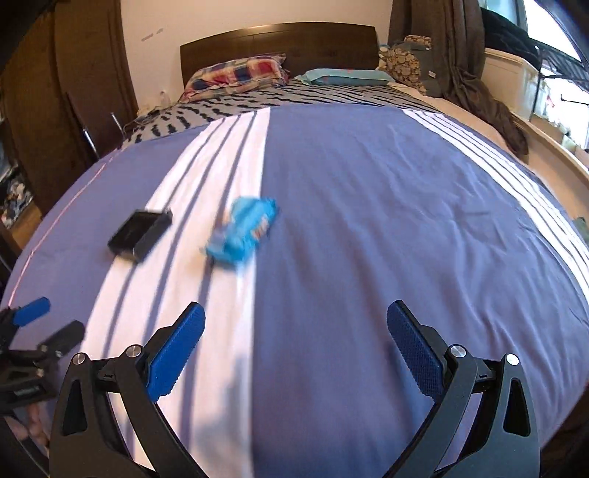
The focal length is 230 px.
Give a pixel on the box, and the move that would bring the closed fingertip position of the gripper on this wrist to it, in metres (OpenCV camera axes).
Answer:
[140,235], offset (-0.184, -0.044, 0.096)

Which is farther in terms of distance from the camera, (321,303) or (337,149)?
(337,149)

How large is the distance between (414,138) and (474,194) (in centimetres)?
22.2

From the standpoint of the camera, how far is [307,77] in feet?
3.495

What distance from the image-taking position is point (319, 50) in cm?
117.0

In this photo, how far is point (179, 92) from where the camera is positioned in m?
1.350

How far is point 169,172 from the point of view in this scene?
391 millimetres

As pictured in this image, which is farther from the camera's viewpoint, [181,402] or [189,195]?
[189,195]

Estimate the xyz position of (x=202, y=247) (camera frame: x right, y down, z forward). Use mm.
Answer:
(-98, 6, 228)

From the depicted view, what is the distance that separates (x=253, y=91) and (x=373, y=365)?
1358 millimetres

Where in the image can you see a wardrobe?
[55,110]

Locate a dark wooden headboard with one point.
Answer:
(280, 40)

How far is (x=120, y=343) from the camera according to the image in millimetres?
150

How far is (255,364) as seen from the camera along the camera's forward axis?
0.138 m

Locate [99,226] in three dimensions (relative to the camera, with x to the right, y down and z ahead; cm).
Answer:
(-34.5, -2.8, 29.0)

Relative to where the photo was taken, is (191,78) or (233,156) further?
(191,78)

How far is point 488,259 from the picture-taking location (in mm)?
180

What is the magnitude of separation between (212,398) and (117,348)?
112 millimetres

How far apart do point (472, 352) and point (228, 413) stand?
182mm

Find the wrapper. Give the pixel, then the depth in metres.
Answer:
[241,230], 0.206 metres

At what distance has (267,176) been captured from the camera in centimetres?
31.5
